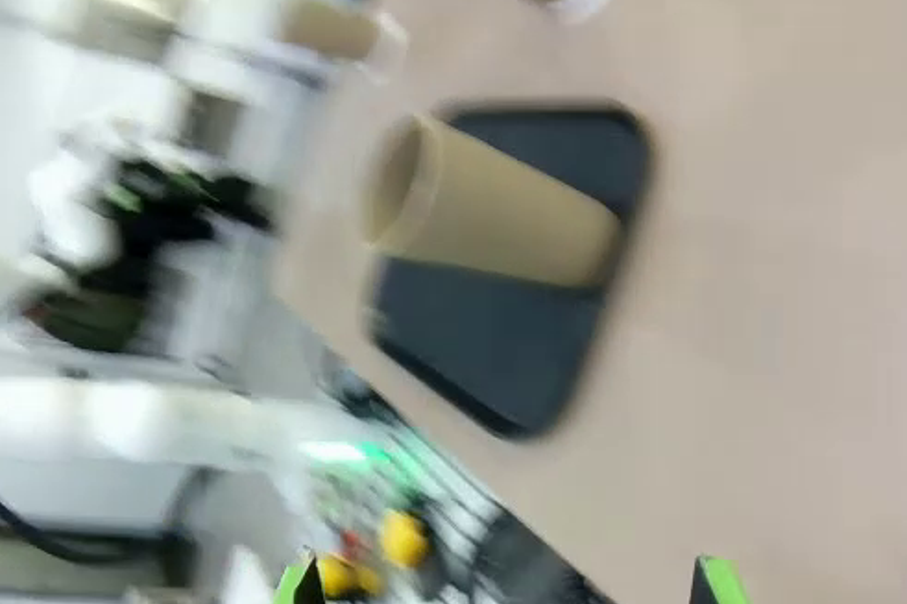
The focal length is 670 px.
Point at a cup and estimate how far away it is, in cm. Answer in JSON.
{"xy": [447, 200], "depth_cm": 35.9}
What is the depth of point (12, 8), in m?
2.851
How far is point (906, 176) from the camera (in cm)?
28.9
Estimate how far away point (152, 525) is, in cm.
425.3
